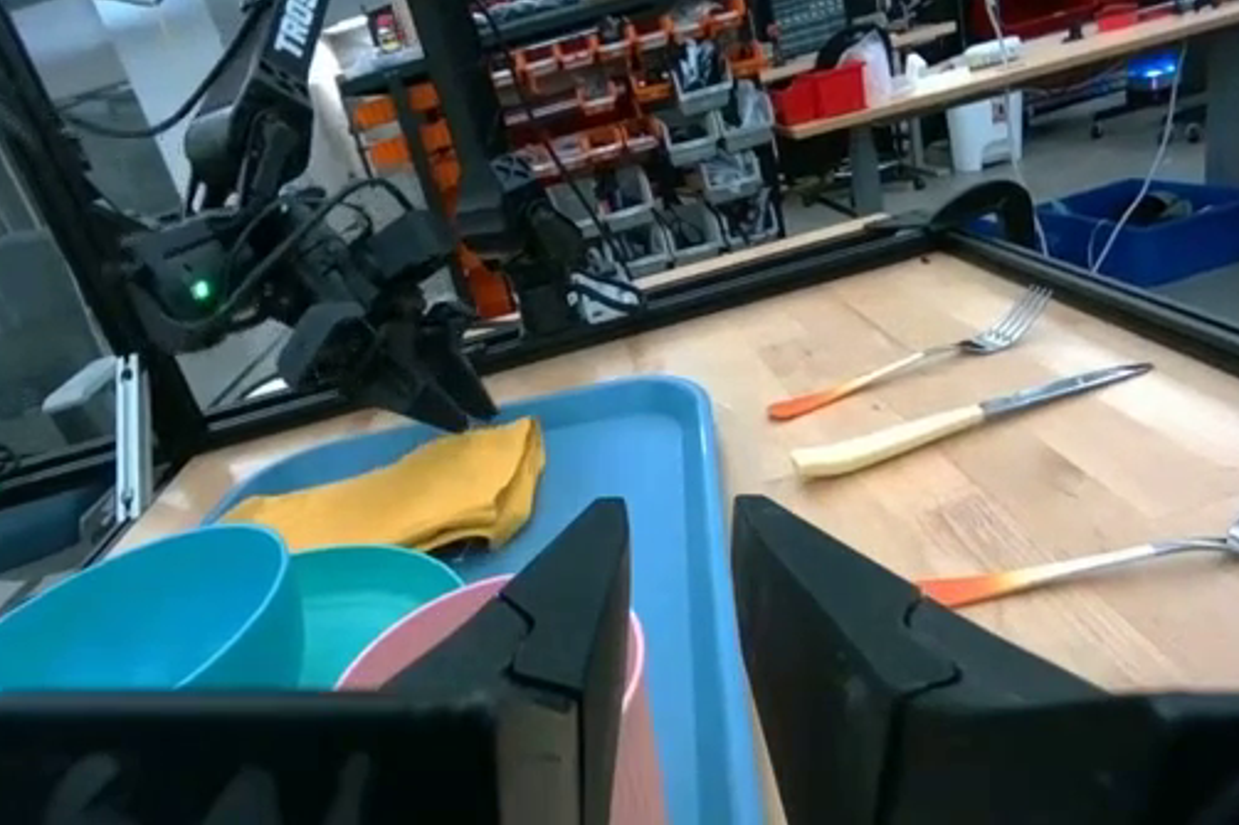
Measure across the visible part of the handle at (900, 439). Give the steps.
Physical size ≈ 10.8 cm
Endpoints: (797, 467), (984, 418)
Apparent size = √((984 − 797)² + (467 − 418)²) = 193 px
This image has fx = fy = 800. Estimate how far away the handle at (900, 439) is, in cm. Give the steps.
Depth = focal length × physical size ÷ apparent size = 800 × 10.8 ÷ 193 = 44.8 cm
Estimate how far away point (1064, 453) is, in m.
0.391
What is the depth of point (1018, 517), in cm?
35.6
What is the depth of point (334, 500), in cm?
51.1
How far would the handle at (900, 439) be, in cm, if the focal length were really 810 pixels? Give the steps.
Depth = focal length × physical size ÷ apparent size = 810 × 10.8 ÷ 193 = 45.3 cm
